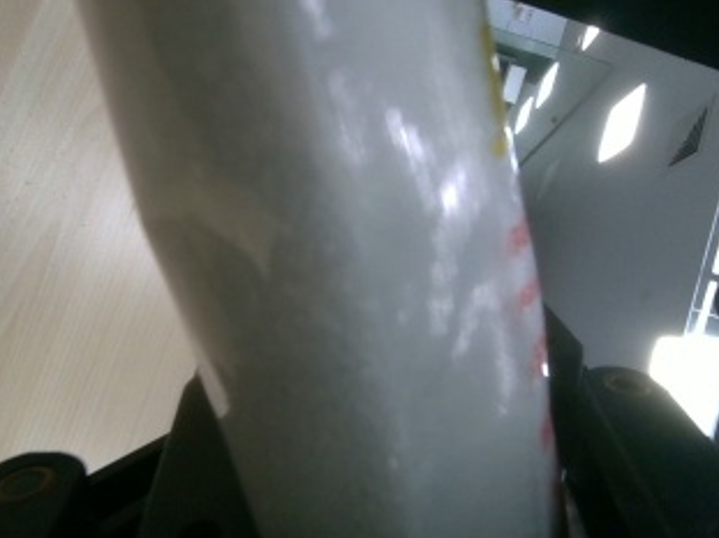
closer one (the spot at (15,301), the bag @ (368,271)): the bag @ (368,271)
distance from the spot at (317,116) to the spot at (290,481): 4.2 centimetres
